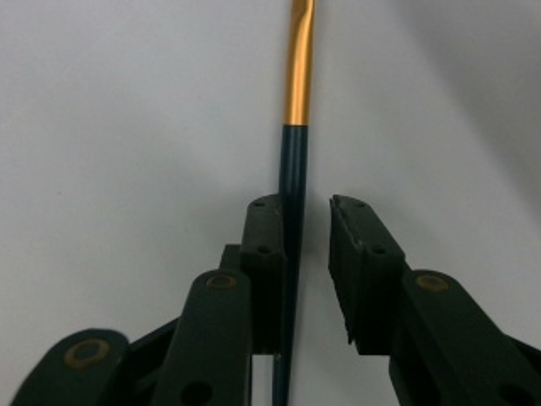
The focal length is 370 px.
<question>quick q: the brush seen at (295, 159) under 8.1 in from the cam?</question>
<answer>Yep.</answer>
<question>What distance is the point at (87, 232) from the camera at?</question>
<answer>Around 11.8 cm.</answer>
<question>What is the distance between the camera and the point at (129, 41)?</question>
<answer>Around 10.6 cm.</answer>
